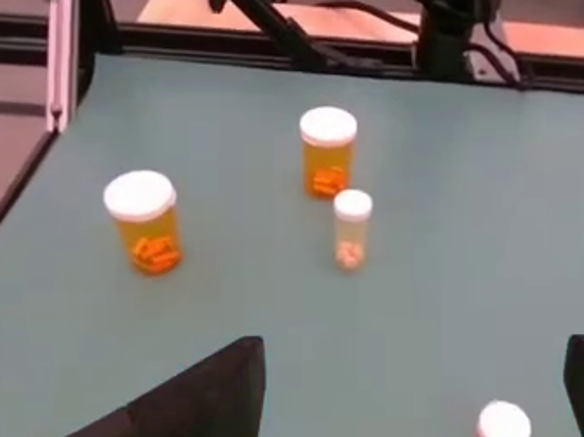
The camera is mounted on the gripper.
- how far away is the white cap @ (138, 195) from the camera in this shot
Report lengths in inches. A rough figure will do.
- 15 inches
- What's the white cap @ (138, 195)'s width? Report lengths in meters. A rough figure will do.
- 0.05 meters
